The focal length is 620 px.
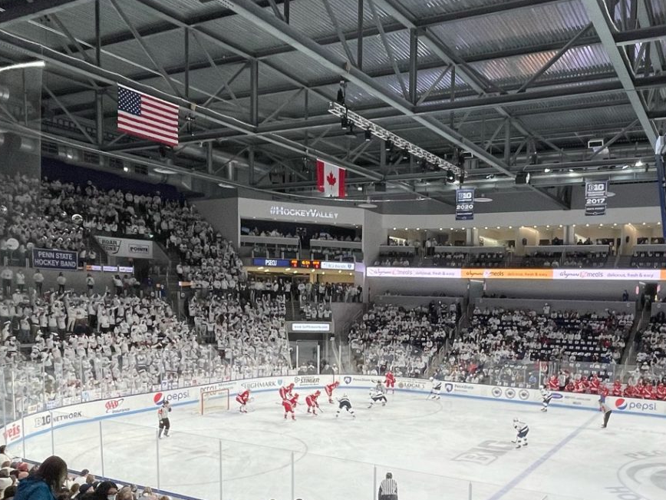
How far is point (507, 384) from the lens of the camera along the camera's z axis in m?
28.5

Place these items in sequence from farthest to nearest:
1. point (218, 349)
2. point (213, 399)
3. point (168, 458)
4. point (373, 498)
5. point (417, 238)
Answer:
point (417, 238)
point (218, 349)
point (213, 399)
point (168, 458)
point (373, 498)

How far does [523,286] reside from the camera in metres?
38.0

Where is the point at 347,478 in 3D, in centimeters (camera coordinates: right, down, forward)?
(37, 531, 1399)

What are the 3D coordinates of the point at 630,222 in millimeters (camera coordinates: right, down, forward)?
(17052, -1633, 33750)

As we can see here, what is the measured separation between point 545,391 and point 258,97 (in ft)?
55.6

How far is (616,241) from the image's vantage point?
35732mm

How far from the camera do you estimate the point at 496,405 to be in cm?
2677

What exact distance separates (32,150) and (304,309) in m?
26.6

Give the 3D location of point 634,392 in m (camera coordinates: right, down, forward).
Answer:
(13.33, 6.20, 24.95)

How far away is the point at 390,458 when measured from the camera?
1696cm

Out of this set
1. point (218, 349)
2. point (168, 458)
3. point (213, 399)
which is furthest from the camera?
point (218, 349)

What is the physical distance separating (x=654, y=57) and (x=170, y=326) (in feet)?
80.2

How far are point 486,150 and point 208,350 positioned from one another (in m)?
16.0

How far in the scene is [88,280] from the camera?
32.5 m

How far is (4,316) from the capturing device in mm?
14884

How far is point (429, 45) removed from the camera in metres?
16.0

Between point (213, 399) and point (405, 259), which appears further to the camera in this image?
point (405, 259)

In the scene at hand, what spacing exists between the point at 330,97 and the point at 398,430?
1117cm

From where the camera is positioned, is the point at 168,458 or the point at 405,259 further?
the point at 405,259

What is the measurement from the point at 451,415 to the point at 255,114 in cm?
1345

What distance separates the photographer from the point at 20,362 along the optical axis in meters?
16.2

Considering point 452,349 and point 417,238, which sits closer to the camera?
point 452,349
